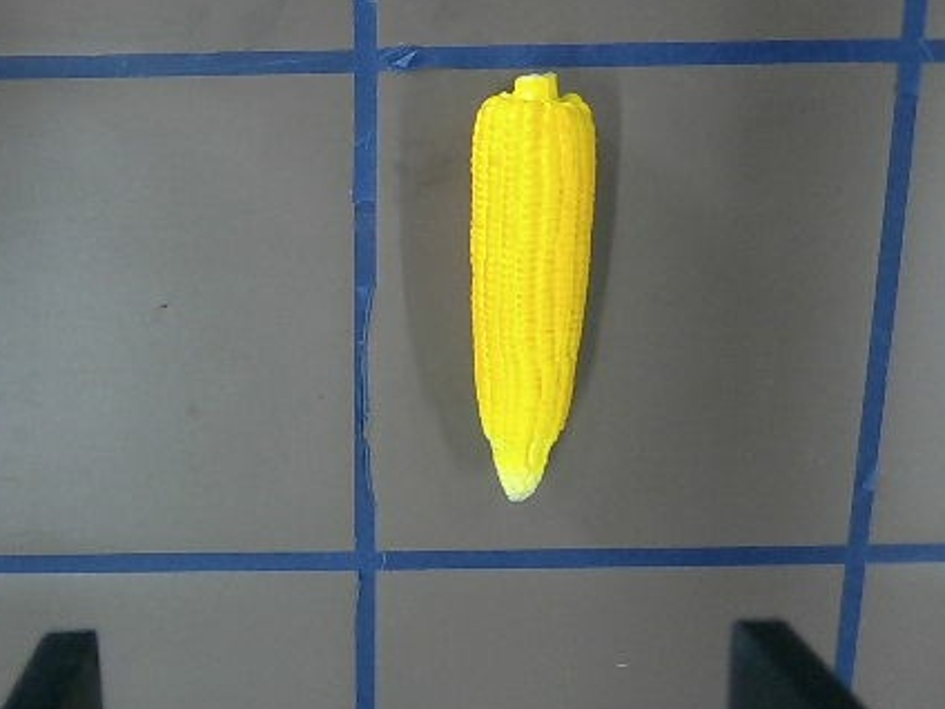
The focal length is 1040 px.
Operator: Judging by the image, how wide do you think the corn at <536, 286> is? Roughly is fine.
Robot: Around 0.05 m.
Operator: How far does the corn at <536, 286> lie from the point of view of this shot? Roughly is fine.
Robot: Around 0.42 m.
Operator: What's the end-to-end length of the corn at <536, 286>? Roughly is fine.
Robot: Around 0.19 m.
